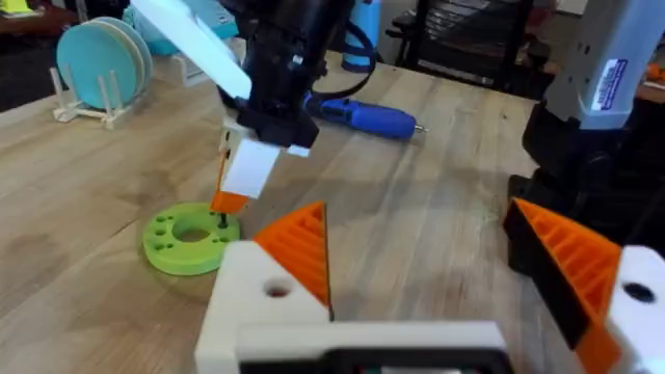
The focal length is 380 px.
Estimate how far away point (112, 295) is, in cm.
32.7
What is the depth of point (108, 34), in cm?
52.7
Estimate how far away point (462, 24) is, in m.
1.69
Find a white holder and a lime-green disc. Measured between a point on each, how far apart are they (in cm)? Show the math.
White holder: pixel (73, 108), depth ≈ 55.3 cm
Lime-green disc: pixel (188, 235), depth ≈ 38.9 cm
Difference across the image ≈ 28.4 cm
Depth difference = 55.3 - 38.9 = 16.4 cm
Total distance = √(difference across the image² + depth difference²) = √(28.4² + 16.4²) = 32.8 cm
